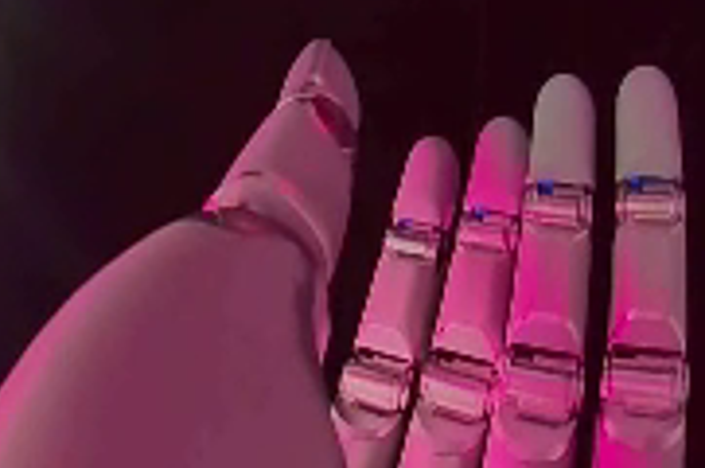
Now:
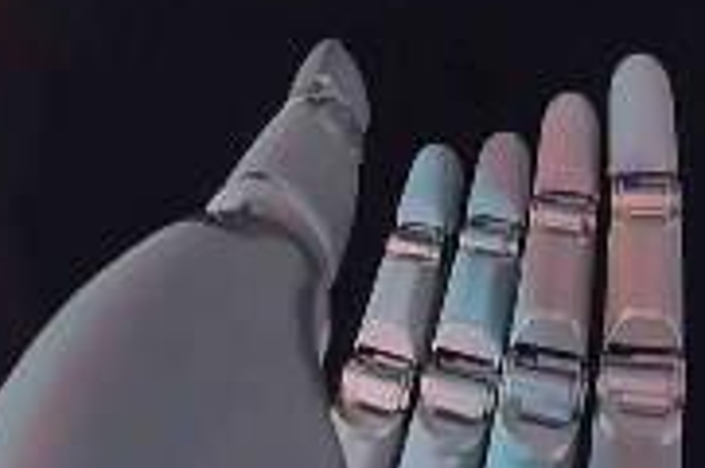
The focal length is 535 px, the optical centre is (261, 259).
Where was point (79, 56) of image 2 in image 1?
[156, 80]
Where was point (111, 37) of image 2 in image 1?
[187, 59]
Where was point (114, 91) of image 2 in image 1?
[196, 114]
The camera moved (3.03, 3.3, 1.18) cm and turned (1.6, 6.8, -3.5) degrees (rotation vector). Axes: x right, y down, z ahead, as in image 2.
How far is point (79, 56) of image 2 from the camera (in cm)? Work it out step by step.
Match in image 1: (156, 80)
Lens distortion: too large to triangulate
Depth: about 68.2 cm
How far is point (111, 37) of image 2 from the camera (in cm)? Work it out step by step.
Match in image 1: (187, 59)
Lens distortion: too large to triangulate
Depth: about 65.8 cm
